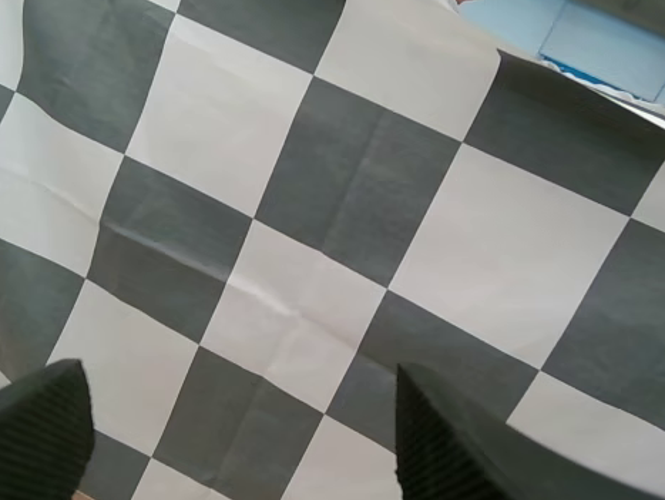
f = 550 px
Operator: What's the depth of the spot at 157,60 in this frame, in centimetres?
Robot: The spot at 157,60 sits about 55.1 centimetres away.
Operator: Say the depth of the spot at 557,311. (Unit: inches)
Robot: Approximately 20.1 inches.
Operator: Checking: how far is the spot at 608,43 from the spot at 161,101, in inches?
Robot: approx 153.1 inches
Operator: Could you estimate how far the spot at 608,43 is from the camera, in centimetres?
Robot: Roughly 366.6 centimetres from the viewpoint.
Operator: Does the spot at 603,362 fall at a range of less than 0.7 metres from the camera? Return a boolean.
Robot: true
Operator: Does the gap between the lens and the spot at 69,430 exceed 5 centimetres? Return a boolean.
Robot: true
